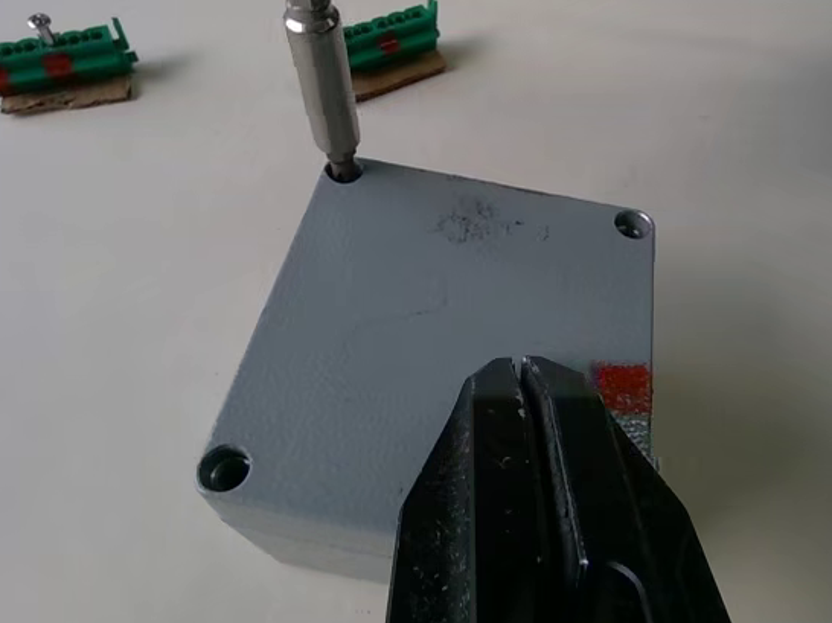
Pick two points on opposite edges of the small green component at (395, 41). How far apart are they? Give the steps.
Physical size ≈ 1.5 cm
Endpoints: (386, 16), (402, 59)
Size in pixels = √((402 - 386)² + (59 - 16)²) = 46 px
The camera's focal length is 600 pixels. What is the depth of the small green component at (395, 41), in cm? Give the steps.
Depth = focal length × physical size / size in pixels = 600 × 1.5 / 46 = 19.6 cm
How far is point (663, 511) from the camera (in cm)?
6.4
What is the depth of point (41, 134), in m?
0.198
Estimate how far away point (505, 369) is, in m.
0.097
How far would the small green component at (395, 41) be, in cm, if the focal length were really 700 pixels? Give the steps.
Depth = focal length × physical size / size in pixels = 700 × 1.5 / 46 = 22.8 cm
